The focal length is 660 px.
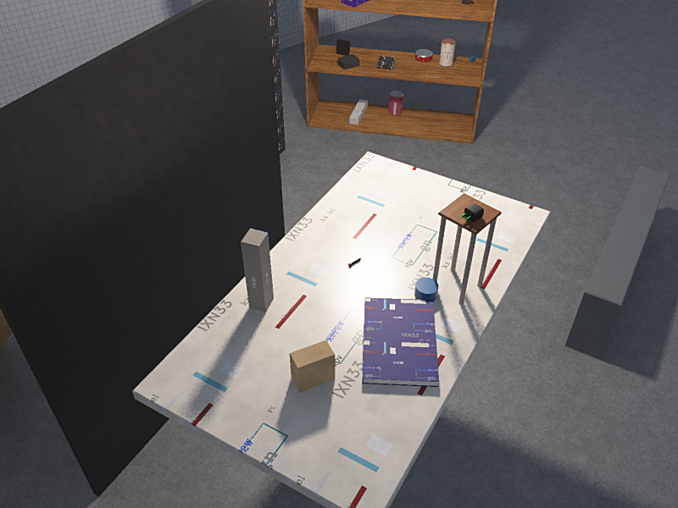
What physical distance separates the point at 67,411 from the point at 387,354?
0.879 m

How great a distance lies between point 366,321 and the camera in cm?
144.7

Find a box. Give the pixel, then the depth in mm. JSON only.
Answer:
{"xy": [258, 269], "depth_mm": 1402}

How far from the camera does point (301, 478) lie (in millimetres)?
1193

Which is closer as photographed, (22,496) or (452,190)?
(452,190)

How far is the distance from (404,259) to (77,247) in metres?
0.770

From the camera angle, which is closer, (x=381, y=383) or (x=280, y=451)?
(x=280, y=451)

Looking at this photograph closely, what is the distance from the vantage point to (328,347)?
131.2 centimetres

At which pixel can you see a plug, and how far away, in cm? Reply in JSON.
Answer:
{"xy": [473, 212], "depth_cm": 136.4}

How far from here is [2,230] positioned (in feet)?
4.345

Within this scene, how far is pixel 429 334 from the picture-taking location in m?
1.420

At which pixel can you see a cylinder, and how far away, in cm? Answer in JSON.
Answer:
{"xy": [426, 289], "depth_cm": 150.1}

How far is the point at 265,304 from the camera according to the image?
1.475 meters

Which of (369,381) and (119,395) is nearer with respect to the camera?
(369,381)

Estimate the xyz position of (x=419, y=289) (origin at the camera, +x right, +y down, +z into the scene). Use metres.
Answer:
(0.183, 0.082, 1.499)

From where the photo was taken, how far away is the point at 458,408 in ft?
7.191

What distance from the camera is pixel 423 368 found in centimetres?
135.3

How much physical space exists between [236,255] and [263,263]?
0.779m

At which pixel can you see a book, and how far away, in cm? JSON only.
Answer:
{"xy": [399, 342], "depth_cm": 140.4}

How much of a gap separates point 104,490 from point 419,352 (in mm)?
1163

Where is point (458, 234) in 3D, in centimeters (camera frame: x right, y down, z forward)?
(27.2, -4.5, 150.9)
